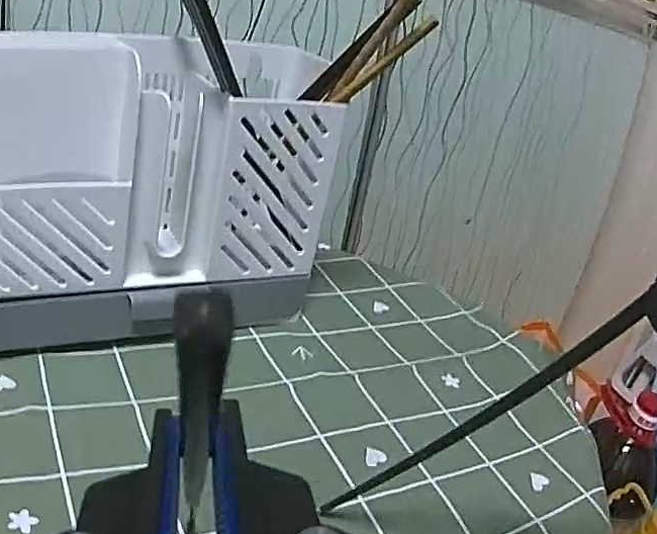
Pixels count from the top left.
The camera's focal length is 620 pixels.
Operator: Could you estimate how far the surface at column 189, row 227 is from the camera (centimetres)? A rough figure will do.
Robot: Close to 37 centimetres.
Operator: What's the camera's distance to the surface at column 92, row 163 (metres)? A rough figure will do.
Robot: 0.33 metres, roughly.
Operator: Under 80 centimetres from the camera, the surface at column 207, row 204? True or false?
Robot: true
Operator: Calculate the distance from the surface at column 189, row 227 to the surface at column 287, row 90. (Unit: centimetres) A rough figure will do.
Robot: Just about 13 centimetres.
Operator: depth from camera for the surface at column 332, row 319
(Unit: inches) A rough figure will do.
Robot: It's about 18 inches away.
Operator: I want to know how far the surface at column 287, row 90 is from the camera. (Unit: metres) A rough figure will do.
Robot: Roughly 0.44 metres from the viewpoint.
